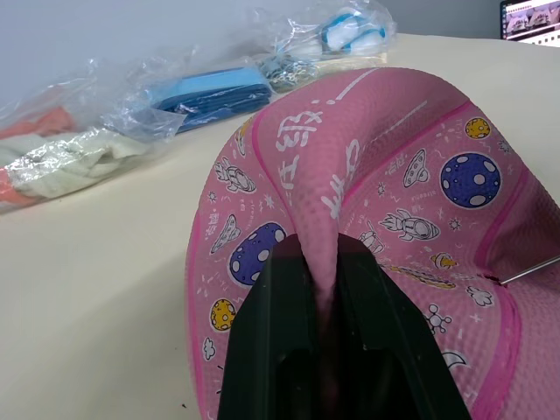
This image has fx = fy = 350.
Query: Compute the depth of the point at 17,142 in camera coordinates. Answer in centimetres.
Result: I'd say 36.1 centimetres.
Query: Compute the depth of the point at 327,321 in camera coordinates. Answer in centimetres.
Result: I'd say 7.0 centimetres.
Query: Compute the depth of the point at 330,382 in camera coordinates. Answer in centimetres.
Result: I'd say 6.8 centimetres.
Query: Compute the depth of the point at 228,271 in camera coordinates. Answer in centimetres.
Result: I'd say 12.3 centimetres.
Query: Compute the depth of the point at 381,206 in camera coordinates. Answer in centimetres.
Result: I'd say 13.8 centimetres.
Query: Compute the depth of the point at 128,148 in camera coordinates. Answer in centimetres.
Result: I'd say 38.7 centimetres.
